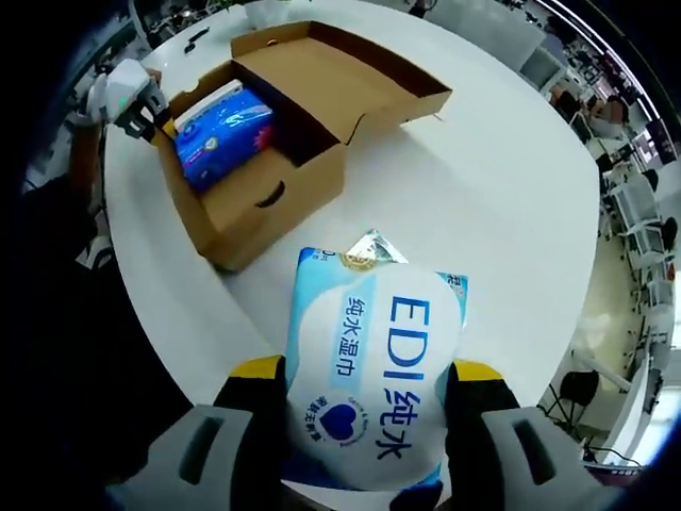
How far does the shoe box at (266, 197) lie from the point of view of this shot?
a) 0.246 meters
b) 0.169 meters
Answer: b) 0.169 meters
How far does the wet-wipe pack at (374, 389) lie from the point of view of this shot?
a) 0.077 meters
b) 0.048 meters
Answer: a) 0.077 meters
How far does the spot at pixel (400, 360) lie from the point of view of this shot?
a) 0.274 meters
b) 0.182 meters
c) 0.121 meters
d) 0.080 meters
Answer: d) 0.080 meters
How far does the spot at pixel (349, 425) lie from the point of view of this shot?
a) 0.025 meters
b) 0.043 meters
c) 0.015 meters
d) 0.072 meters
Answer: d) 0.072 meters
